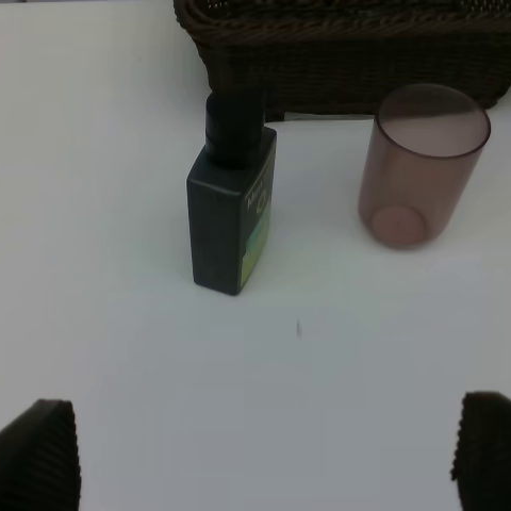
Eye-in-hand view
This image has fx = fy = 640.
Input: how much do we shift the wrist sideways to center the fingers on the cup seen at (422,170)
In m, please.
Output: 0.099 right
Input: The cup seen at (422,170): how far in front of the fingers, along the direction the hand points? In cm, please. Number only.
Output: 26.8
